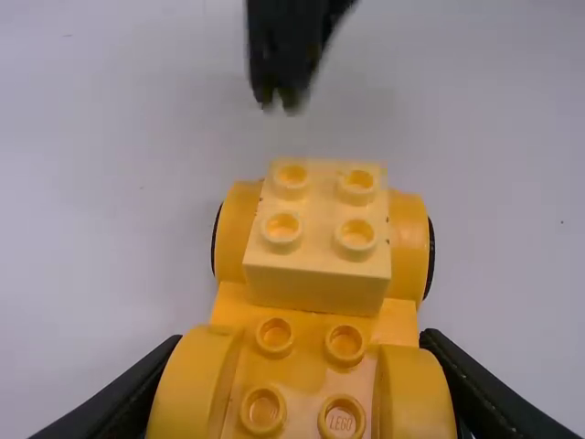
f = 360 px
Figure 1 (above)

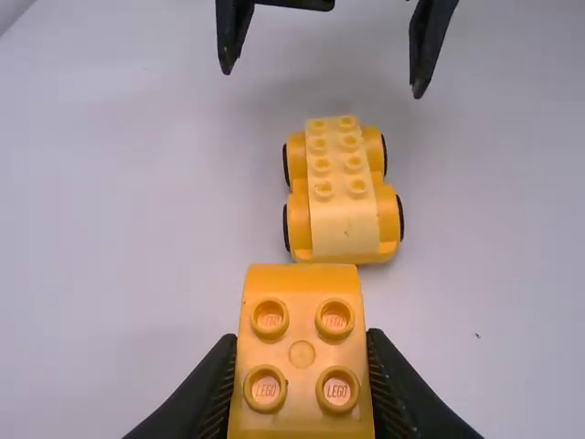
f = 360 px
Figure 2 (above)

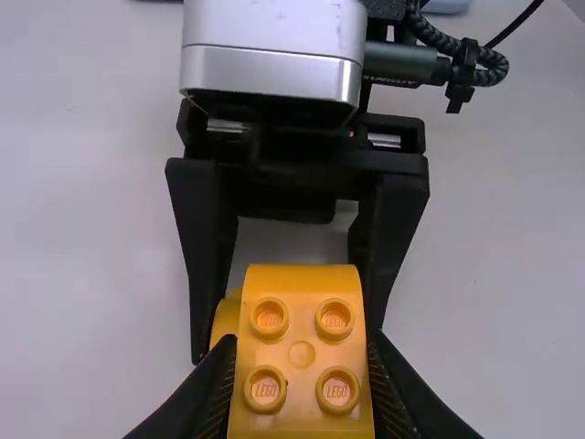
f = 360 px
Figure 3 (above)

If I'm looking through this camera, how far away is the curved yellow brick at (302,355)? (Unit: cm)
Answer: 8.6
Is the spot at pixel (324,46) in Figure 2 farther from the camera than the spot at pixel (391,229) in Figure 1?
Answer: Yes
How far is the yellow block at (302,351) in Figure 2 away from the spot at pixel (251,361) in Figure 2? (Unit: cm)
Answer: 1.3
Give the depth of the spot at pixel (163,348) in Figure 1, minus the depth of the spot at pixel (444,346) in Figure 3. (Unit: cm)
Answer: -8.2
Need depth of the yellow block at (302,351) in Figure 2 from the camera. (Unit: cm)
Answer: 8.8
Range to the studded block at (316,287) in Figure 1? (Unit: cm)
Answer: 8.2
